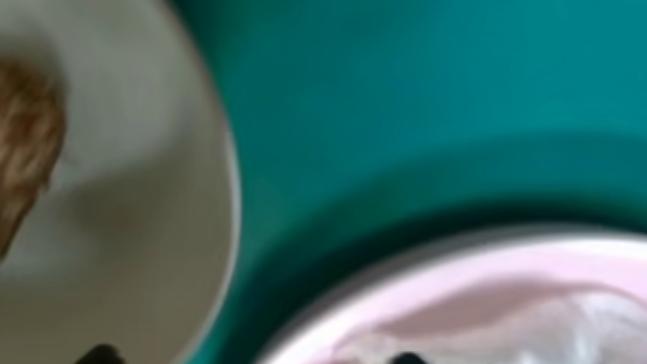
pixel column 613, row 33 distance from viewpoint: 14.3 cm
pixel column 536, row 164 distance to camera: 15.7 cm
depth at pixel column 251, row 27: 13.2 cm
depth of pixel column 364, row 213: 15.8 cm
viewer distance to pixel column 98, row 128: 13.4 cm
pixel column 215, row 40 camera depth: 13.3 cm
